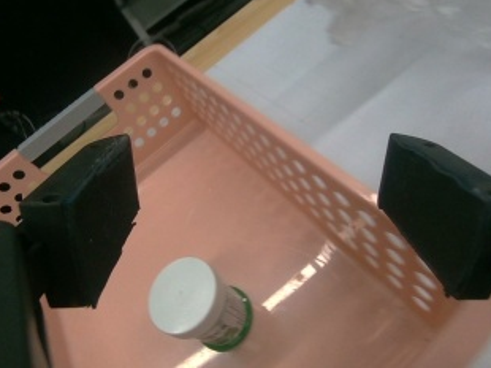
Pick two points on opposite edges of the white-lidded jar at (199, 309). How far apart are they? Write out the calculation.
True size ≈ 3.4 cm
Edges: (190, 338), (212, 270)
Size in pixels = √((212 - 190)² + (338 - 270)²) = 71 px
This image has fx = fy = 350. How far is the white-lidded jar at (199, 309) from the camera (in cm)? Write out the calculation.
Depth = focal length · true size / size in pixels = 350 · 3.4 / 71 = 16.8 cm
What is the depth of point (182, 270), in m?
0.19
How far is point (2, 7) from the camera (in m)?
0.80
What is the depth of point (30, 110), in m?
1.72
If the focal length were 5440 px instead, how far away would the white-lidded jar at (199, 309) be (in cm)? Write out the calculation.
Depth = focal length · true size / size in pixels = 5440 · 3.4 / 71 = 260.5 cm
